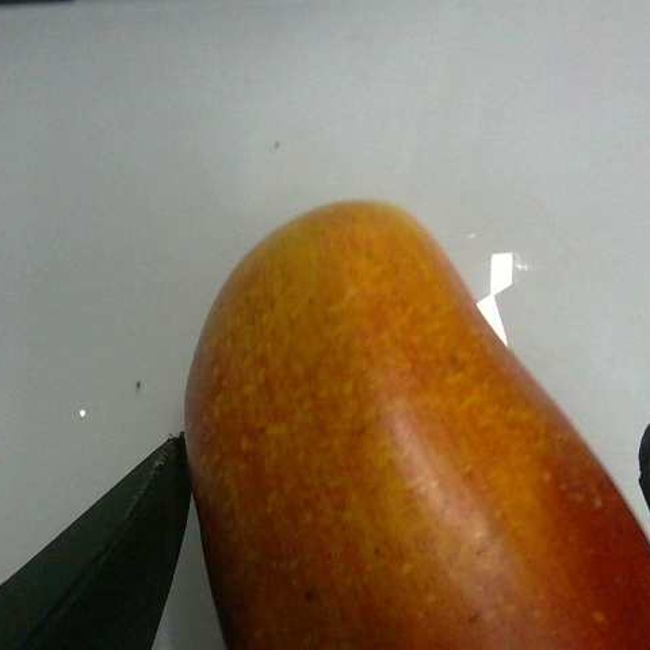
Q: How long is a straight line from the fingertips to the mango at column 398, row 494? Tell me briefly.
A: Looks like 0.036m.
